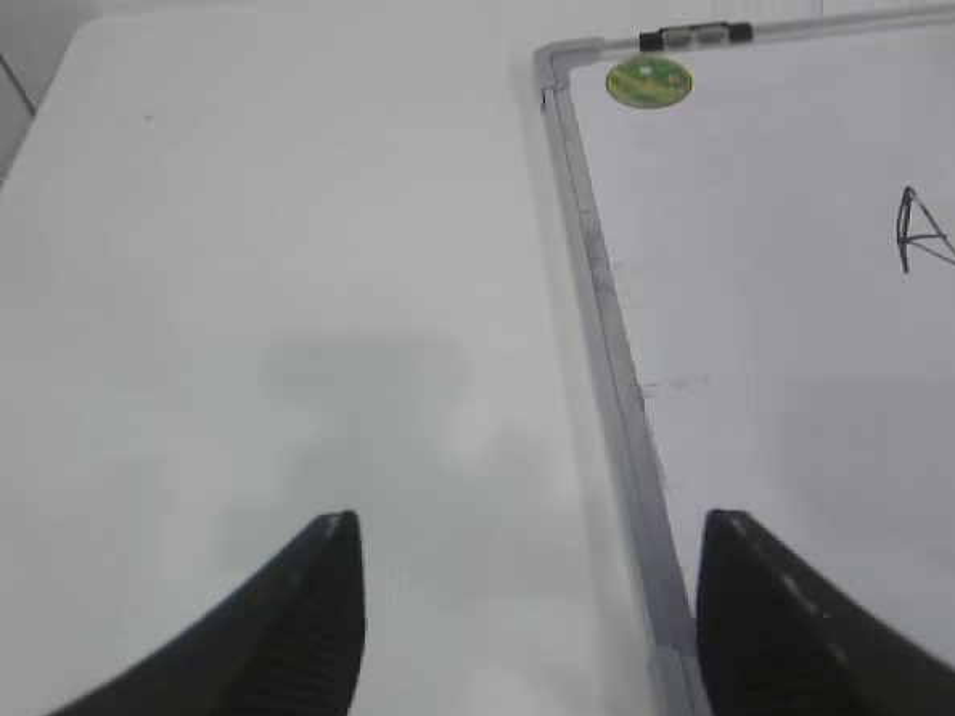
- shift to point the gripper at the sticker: 7.7 cm to the right, then 5.7 cm up.
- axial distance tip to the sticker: 42.8 cm.
